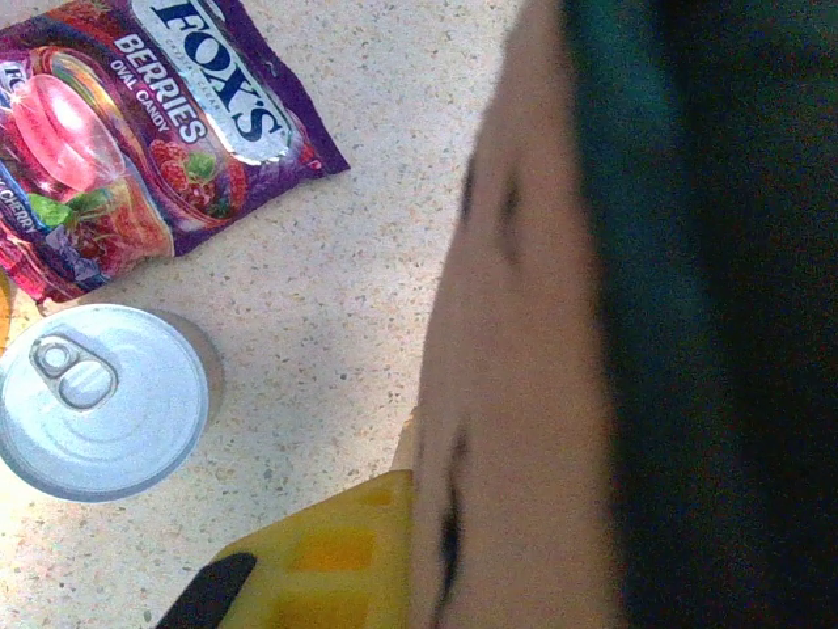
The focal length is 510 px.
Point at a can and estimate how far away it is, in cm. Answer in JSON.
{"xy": [111, 387], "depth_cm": 19.3}
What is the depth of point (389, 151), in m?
0.288
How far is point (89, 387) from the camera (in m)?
0.191
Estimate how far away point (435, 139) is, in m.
0.296
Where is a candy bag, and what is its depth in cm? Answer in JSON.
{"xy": [155, 121], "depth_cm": 22.3}
